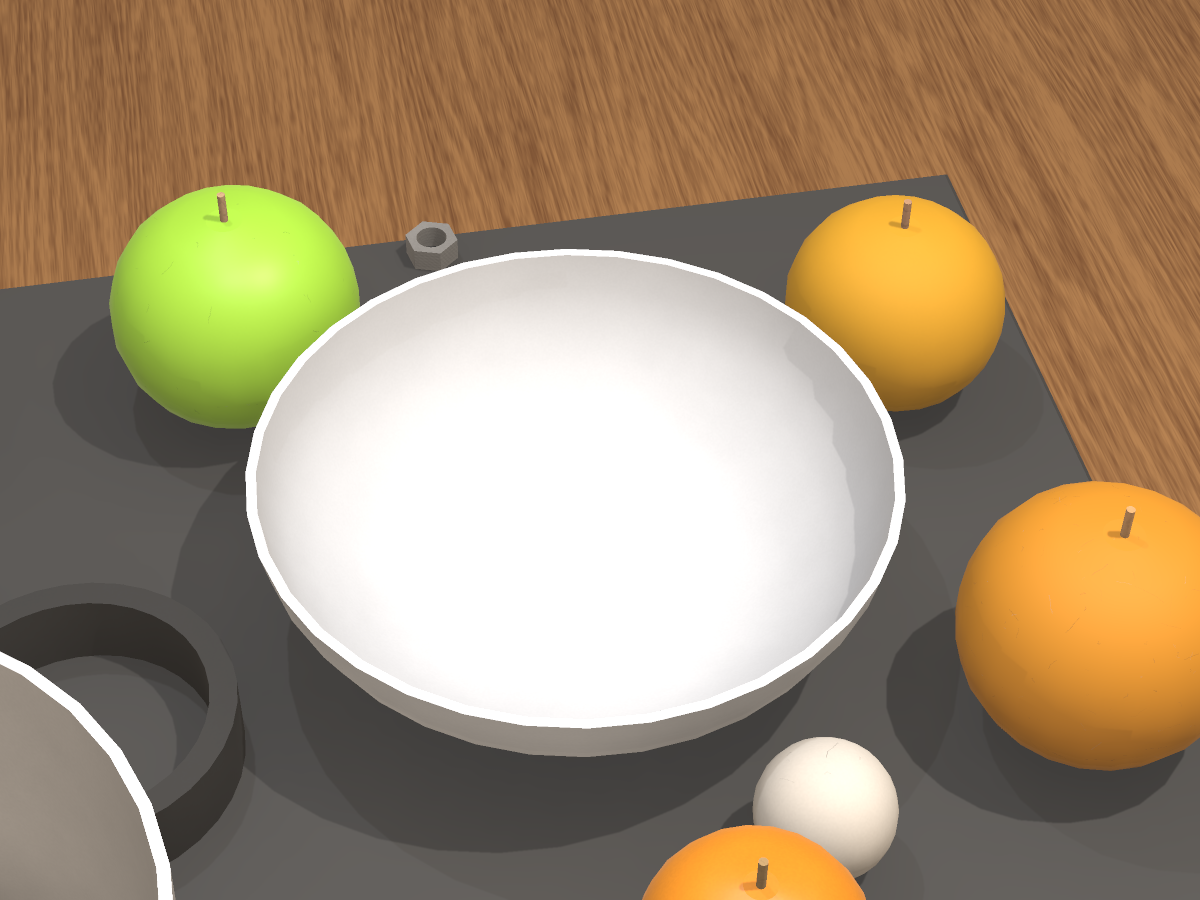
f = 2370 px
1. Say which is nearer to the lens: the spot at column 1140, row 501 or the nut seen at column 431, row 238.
the spot at column 1140, row 501
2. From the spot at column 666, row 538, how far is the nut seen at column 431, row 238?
16.3 centimetres
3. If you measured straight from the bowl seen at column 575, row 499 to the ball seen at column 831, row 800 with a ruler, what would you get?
15.9 centimetres
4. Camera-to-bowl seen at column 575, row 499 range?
75.0 centimetres
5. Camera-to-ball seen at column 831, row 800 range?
62.9 centimetres
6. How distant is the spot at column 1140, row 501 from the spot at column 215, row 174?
141.4 centimetres
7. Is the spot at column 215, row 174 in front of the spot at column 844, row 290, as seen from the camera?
nope
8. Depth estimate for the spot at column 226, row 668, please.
67.5 centimetres
